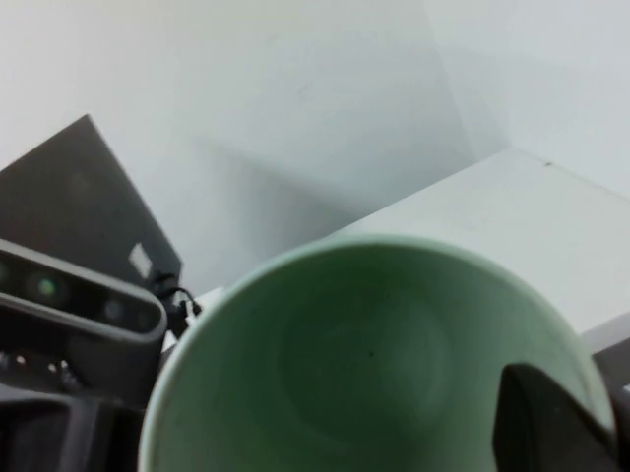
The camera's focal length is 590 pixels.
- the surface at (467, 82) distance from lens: 104 cm
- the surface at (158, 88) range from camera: 99 cm
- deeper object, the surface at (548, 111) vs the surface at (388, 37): the surface at (388, 37)
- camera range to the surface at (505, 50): 90 cm
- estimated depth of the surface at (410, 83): 108 cm
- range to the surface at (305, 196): 114 cm
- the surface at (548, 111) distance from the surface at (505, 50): 11 cm
